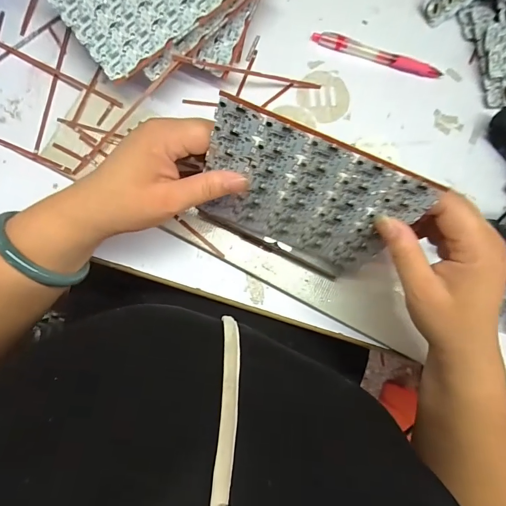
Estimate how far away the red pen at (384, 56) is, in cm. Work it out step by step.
Edge pixels: (312, 34), (441, 76)
Physical span parallel to the image plane ≈ 14.1 cm
Span in the image = √((441 − 312)² + (76 − 34)²) = 136 px
Focal length ≈ 350 px
Distance from the camera = focal length × physical span / span in the image = 350 × 14.1 / 136 = 36.3 cm
